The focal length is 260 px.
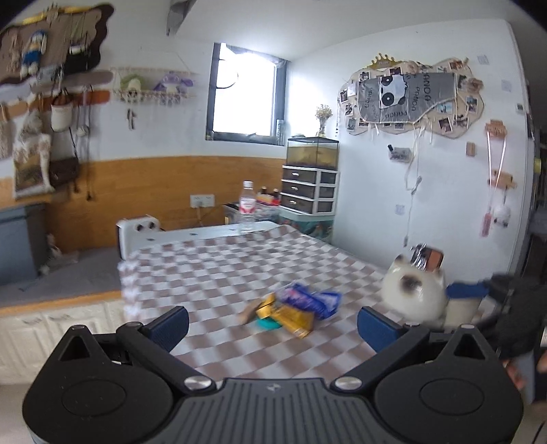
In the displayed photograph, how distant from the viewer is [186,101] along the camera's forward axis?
1.397 meters

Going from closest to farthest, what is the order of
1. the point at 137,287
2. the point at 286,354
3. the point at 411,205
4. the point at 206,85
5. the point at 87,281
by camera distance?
the point at 286,354 → the point at 137,287 → the point at 87,281 → the point at 411,205 → the point at 206,85

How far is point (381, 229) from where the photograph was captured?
1.334m

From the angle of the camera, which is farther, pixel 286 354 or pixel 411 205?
pixel 411 205

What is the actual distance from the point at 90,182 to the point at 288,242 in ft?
4.061

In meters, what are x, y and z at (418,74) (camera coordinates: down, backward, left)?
(-0.894, -0.912, -0.743)

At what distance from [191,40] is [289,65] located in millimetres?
848

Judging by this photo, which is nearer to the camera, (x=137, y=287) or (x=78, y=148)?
(x=137, y=287)

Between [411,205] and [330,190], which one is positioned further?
[330,190]

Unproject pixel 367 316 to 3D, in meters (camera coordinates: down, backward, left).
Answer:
(0.037, -0.132, -0.052)

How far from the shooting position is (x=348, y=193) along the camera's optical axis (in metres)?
1.506

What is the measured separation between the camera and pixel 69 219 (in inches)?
46.47

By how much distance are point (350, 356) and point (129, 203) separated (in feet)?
4.950

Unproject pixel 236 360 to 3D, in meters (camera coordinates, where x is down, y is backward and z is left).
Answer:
(0.173, -0.369, 0.057)

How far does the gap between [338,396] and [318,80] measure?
194.4cm

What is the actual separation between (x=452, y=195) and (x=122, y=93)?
6.051 feet

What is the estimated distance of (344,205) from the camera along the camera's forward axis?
1.546 metres

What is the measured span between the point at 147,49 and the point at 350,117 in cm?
139.0

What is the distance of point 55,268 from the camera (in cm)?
100.2

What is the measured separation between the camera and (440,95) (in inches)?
33.75

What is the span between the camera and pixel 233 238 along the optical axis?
2.980 feet

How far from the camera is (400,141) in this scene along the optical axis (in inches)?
44.42

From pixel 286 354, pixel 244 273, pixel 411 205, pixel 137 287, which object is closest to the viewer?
pixel 286 354
